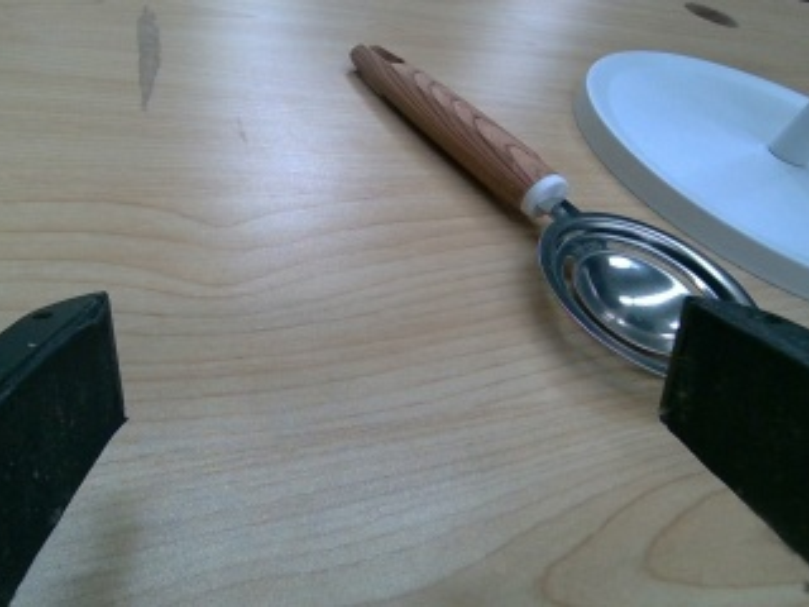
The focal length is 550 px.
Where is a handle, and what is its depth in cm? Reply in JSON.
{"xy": [496, 158], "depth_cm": 20.0}
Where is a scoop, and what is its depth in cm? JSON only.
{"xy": [623, 271], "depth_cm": 17.6}
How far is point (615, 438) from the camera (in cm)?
14.6
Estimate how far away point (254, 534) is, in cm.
11.2
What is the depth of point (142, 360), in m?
0.13
